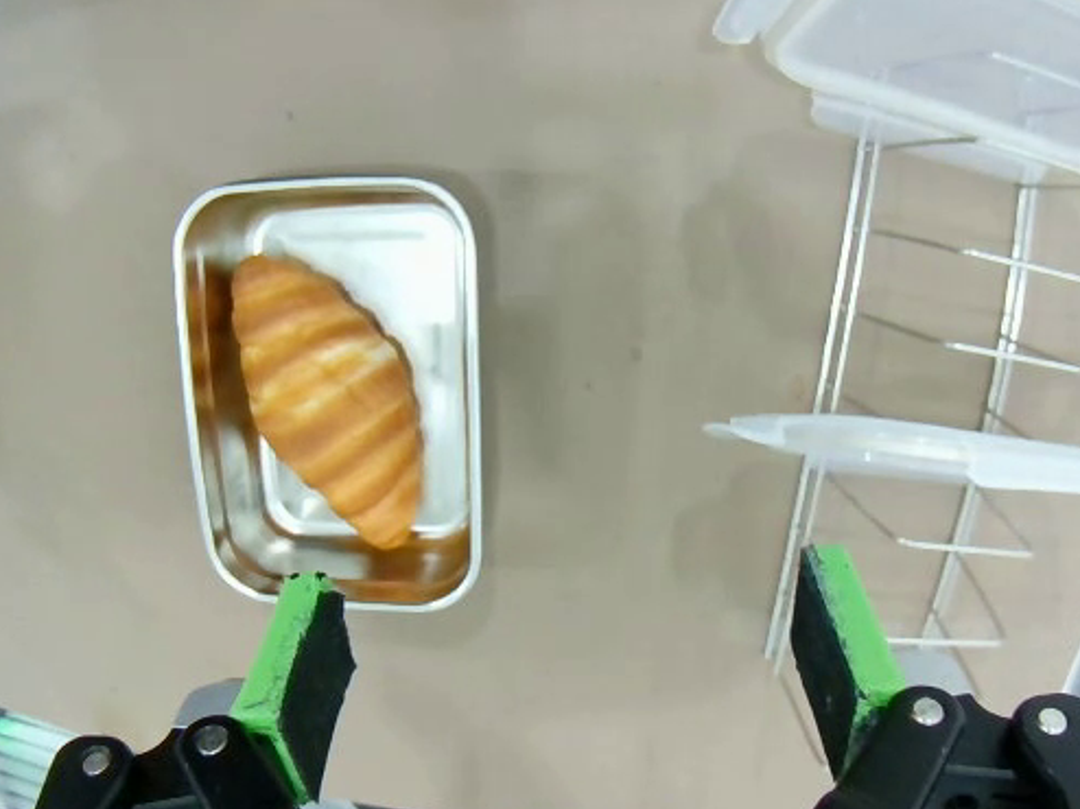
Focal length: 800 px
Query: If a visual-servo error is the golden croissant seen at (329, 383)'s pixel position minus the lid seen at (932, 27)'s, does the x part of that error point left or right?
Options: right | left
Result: left
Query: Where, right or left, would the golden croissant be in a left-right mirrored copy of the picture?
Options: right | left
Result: right
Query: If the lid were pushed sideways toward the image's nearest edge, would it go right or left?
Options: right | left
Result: right
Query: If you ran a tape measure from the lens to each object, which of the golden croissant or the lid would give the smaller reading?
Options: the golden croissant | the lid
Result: the lid
